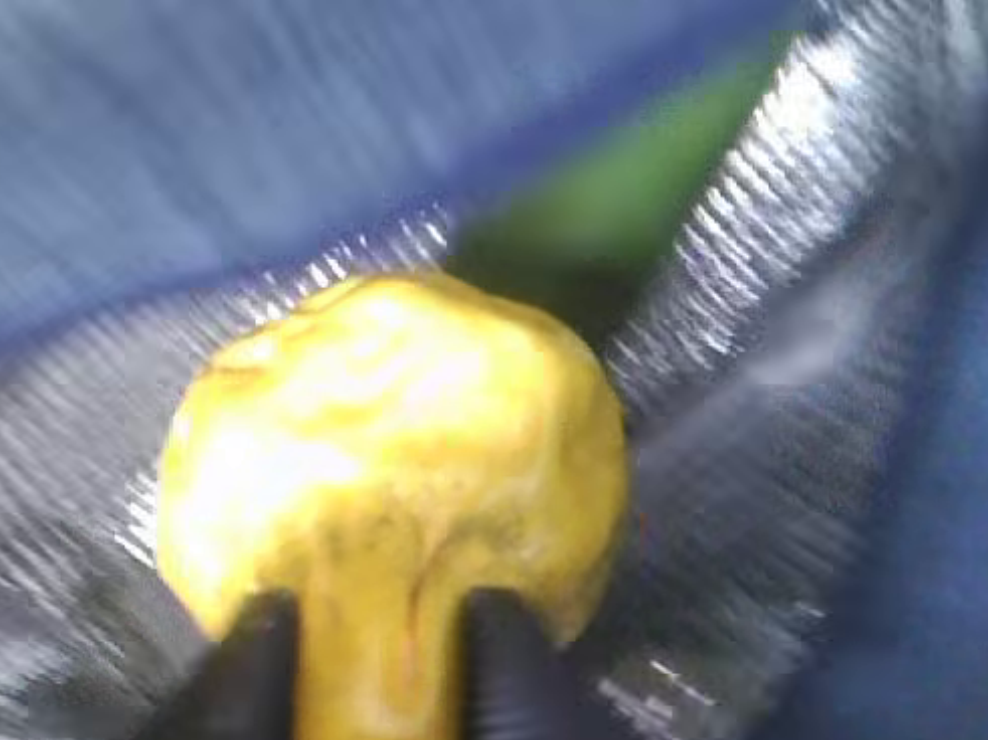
- Distance and direction, both horizontal and vertical, from the gripper's aim to the pear located at 393,483?
(1) 0.2 centimetres to the right / 2.2 centimetres up
(2) 0.2 centimetres to the right / 2.2 centimetres down
- 1
- The pear located at 393,483 — depth?
(1) 33.7 centimetres
(2) 11.3 centimetres
(3) 19.5 centimetres
- 2
